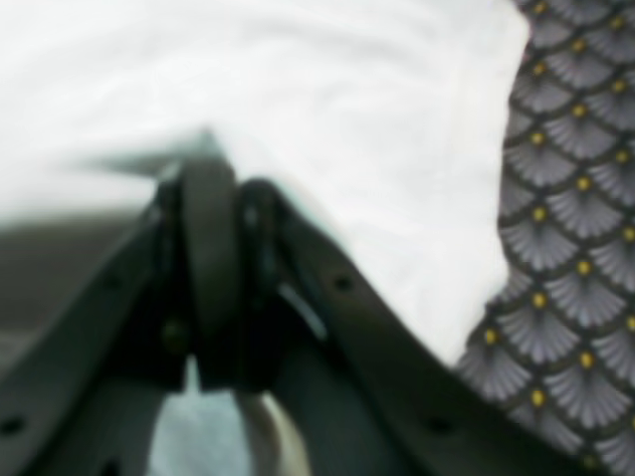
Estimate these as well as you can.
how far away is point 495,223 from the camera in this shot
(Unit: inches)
9.9 inches, roughly.
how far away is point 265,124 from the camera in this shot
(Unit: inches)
9.8 inches, roughly.
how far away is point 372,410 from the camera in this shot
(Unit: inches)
2.6 inches, roughly.
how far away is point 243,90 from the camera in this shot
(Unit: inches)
9.9 inches, roughly.
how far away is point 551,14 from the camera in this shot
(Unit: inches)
12.0 inches, roughly.
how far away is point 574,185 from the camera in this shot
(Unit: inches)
10.6 inches, roughly.
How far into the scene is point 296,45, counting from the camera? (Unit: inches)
It's 10.5 inches away.
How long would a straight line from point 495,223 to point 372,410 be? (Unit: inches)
I get 7.9 inches.
